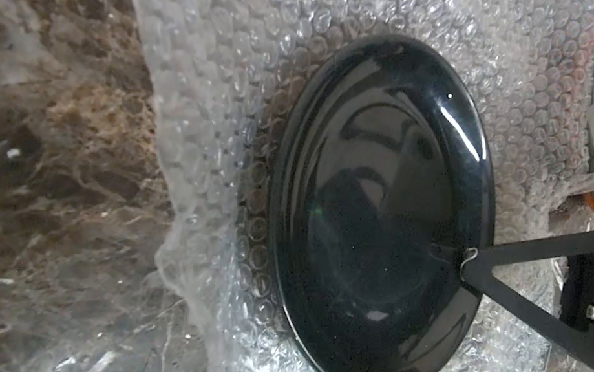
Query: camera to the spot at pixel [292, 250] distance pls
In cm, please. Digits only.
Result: 16.9
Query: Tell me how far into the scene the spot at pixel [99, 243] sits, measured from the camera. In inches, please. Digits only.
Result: 5.3
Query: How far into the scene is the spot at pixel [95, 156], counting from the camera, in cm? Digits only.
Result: 13.5
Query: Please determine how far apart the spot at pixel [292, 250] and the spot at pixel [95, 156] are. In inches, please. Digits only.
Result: 3.0
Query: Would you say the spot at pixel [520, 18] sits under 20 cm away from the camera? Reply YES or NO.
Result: NO
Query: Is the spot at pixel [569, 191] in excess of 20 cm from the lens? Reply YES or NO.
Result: YES
